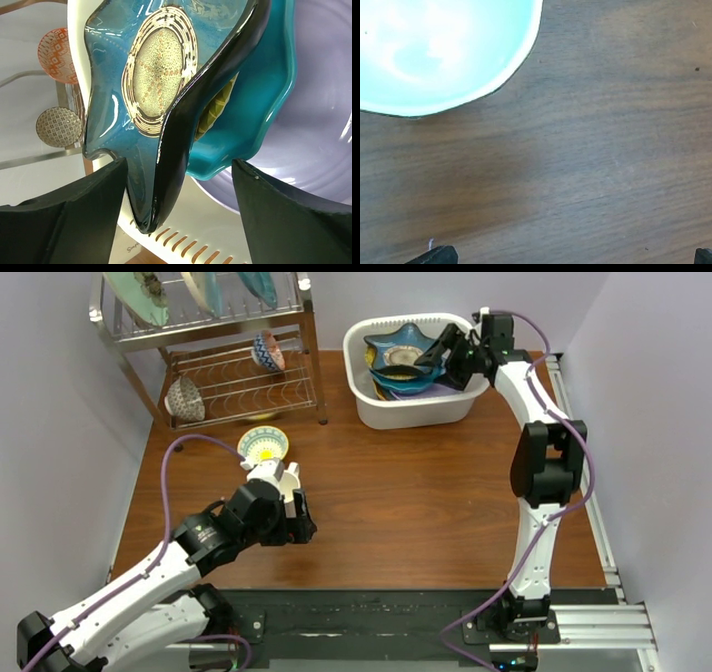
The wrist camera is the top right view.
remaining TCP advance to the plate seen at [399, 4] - 4.9 inches
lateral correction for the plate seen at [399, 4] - left
